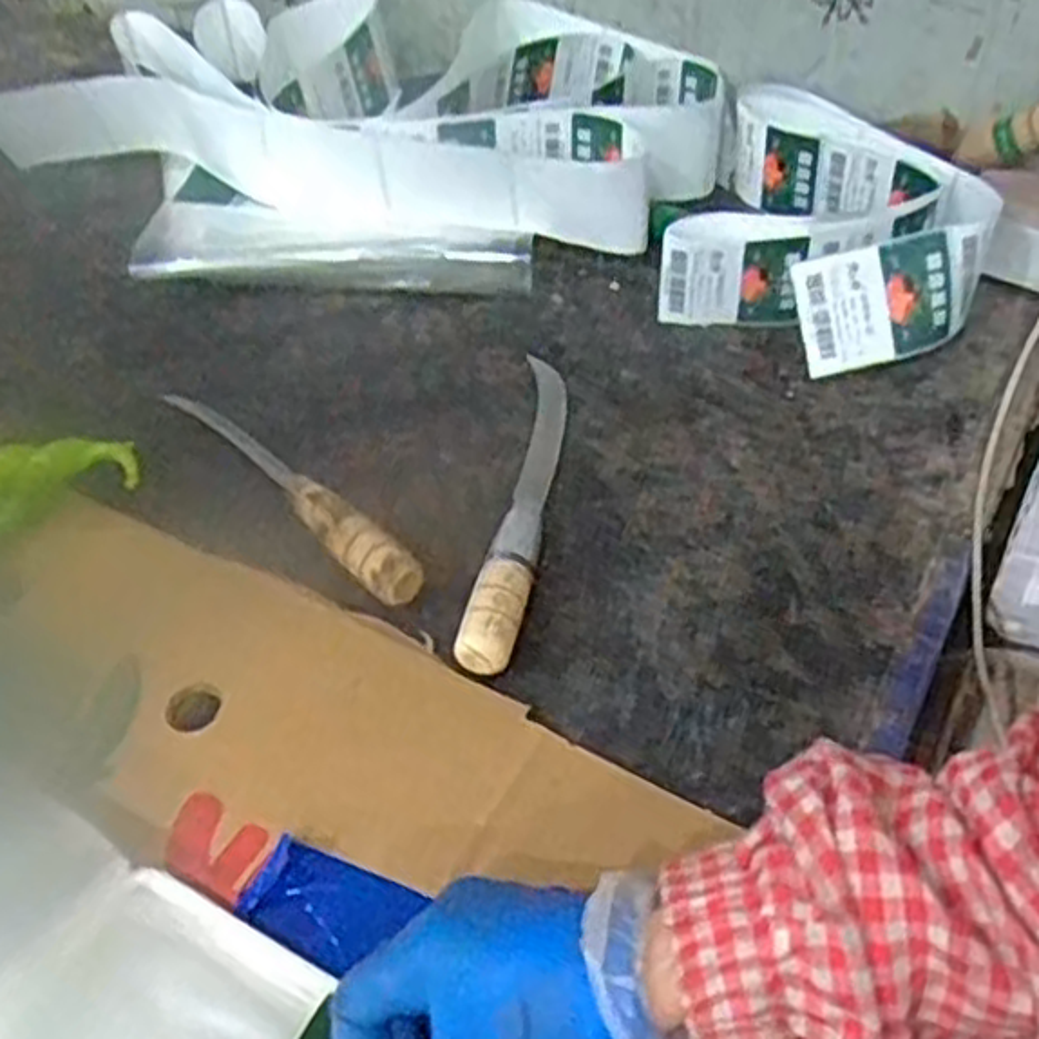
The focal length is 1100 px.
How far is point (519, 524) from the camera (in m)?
0.524
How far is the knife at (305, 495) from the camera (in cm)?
54.8
